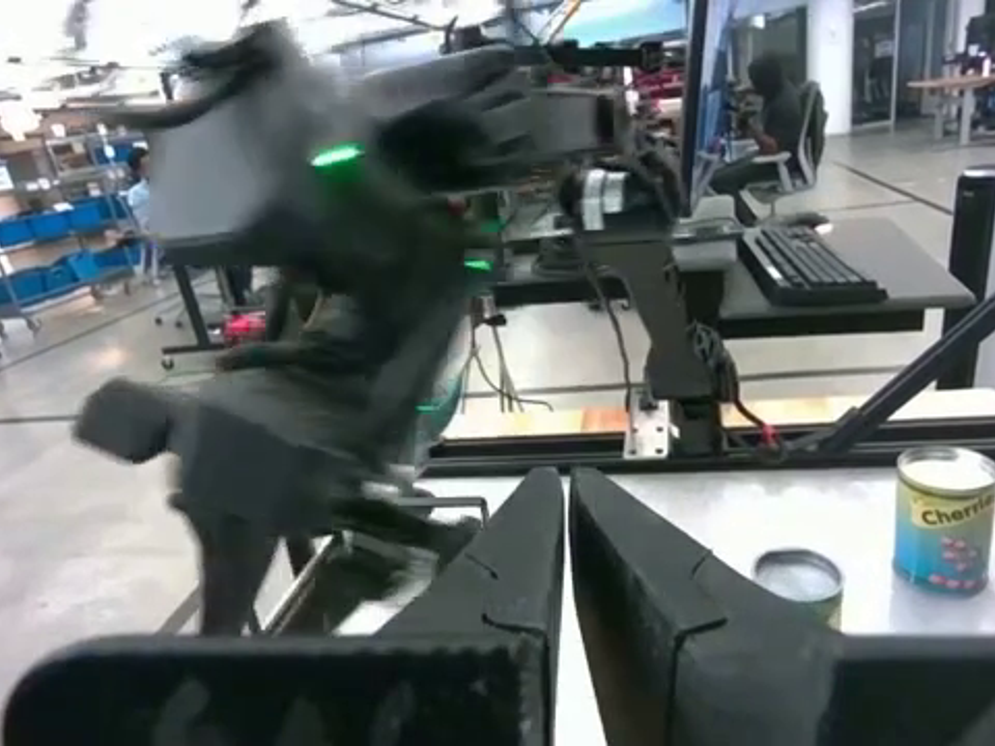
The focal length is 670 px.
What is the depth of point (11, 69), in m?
5.08
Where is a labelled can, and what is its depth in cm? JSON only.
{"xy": [946, 475], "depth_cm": 51.4}
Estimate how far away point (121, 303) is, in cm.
602.0
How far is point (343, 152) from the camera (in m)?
0.21
